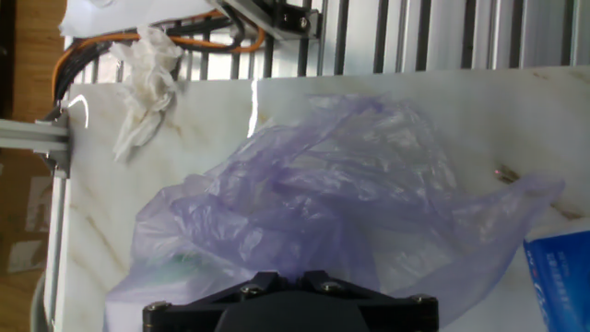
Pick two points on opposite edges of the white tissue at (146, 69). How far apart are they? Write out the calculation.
Physical span ≈ 12.9 cm
Opposite edges: (145, 26), (148, 139)
Apparent span = sqrt((148 - 145)^2 + (139 - 26)^2) = 113 px
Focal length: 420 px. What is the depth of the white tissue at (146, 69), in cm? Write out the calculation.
Distance from the camera = focal length * physical span / apparent span = 420 * 12.9 / 113 = 47.9 cm
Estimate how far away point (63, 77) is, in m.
0.537
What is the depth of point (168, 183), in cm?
48.2
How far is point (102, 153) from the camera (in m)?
0.516
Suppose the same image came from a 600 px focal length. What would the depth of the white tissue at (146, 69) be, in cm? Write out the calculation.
Distance from the camera = focal length * physical span / apparent span = 600 * 12.9 / 113 = 68.5 cm
